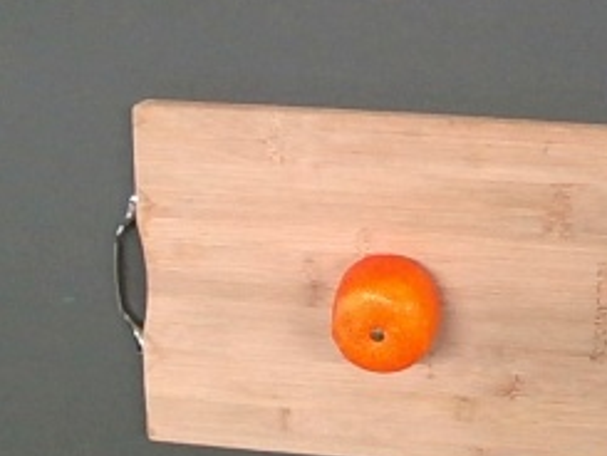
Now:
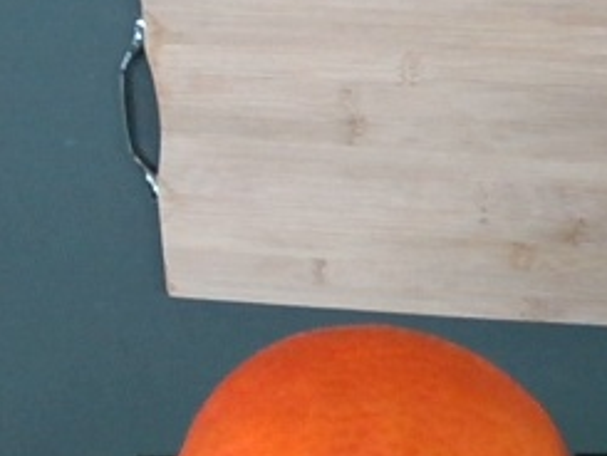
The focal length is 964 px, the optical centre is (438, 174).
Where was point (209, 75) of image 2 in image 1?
[191, 244]
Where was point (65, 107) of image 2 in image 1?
[65, 269]
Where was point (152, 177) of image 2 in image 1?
[138, 332]
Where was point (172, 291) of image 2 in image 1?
[152, 434]
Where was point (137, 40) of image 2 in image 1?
[130, 214]
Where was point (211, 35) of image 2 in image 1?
[194, 210]
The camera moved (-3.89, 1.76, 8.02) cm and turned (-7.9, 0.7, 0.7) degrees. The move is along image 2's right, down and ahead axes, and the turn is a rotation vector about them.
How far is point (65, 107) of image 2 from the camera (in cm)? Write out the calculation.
Match in image 1: (65, 269)
Lens distortion: small
Without the rotation = (65, 269) rotated by (7.9, -0.7, -0.7) degrees = (53, 141)
Disparity in y = 141 - 107 = 34 px
Pixels from centre = 141 - 174 = -33 px
Depth = (focal length * move down - pixels from centre * move ahead) / disparity = (964 * 1.76 - (-33) * 8.02) / 34 = (1696.64 - (-264.66)) / 34 = 1961.3 / 34 = 57.7 cm
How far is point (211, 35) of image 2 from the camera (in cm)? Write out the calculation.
Match in image 1: (194, 210)
Lens distortion: small
Without the rotation = (194, 210) rotated by (7.9, -0.7, -0.7) degrees = (180, 80)
Disparity in y = 80 - 35 = 45 px
Pixels from centre = 80 - 174 = -94 px
Depth = (focal length * move down - pixels from centre * move ahead) / disparity = (964 * 1.76 - (-94) * 8.02) / 45 = (1696.64 - (-753.88)) / 45 = 2450.52 / 45 = 54.5 cm
